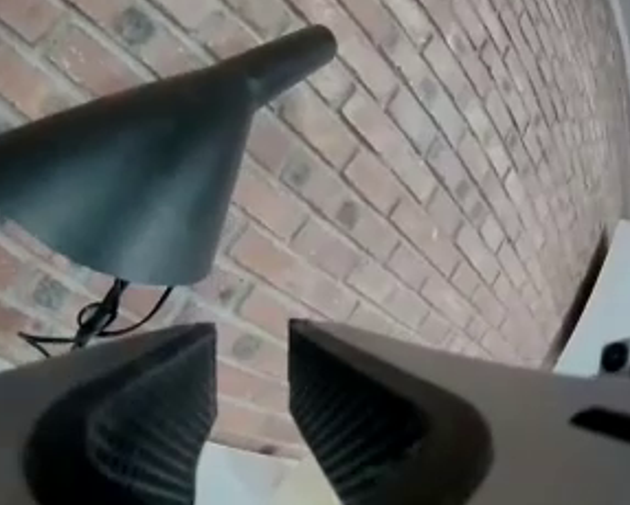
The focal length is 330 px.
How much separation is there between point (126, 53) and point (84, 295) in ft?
0.880

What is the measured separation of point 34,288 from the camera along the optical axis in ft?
0.938

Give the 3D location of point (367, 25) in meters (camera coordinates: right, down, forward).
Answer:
(0.083, -0.297, 0.380)

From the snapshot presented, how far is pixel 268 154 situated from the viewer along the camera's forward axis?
375 millimetres

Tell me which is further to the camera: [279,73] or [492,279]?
[492,279]

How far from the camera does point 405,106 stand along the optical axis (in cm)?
46.1

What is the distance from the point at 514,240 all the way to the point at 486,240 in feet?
0.474

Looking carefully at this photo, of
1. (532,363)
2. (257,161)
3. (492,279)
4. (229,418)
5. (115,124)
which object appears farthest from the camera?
(532,363)

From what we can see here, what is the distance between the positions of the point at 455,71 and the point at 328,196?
1.050 ft

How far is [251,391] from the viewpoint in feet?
1.641

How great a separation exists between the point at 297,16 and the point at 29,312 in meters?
0.467

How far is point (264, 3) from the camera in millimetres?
301

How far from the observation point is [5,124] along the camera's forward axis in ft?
0.698

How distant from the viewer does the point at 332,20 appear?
13.86 inches

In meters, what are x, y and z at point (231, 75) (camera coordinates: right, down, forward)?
(-0.046, -0.100, 0.165)

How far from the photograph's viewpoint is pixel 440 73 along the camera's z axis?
478mm

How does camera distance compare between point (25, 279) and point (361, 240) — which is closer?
point (25, 279)

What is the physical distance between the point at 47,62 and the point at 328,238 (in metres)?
0.400

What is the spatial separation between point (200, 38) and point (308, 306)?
381mm

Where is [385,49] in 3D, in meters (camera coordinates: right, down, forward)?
(0.109, -0.275, 0.408)

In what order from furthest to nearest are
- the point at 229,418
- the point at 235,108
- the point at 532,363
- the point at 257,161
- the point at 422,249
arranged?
the point at 532,363 → the point at 422,249 → the point at 229,418 → the point at 257,161 → the point at 235,108

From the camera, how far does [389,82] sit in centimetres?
43.1

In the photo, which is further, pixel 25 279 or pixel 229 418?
pixel 229 418
